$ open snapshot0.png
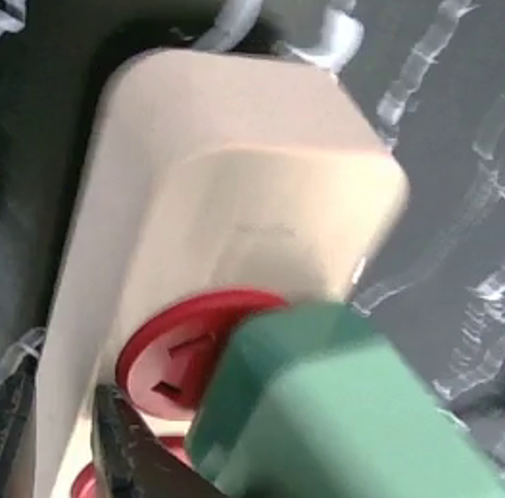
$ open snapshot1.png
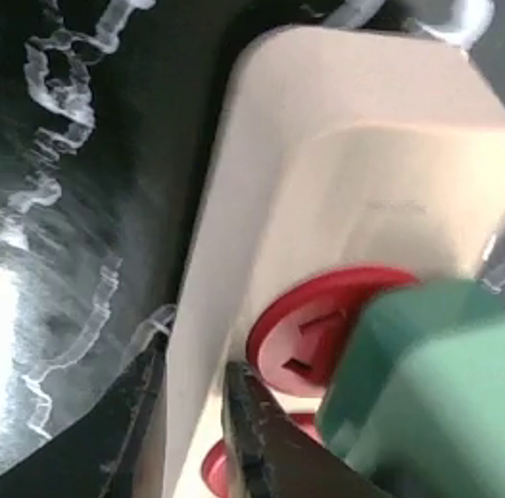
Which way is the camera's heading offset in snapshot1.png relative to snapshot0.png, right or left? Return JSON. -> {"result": "left"}
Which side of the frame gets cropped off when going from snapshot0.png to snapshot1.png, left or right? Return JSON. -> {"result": "right"}
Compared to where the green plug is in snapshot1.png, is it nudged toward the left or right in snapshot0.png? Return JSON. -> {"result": "left"}
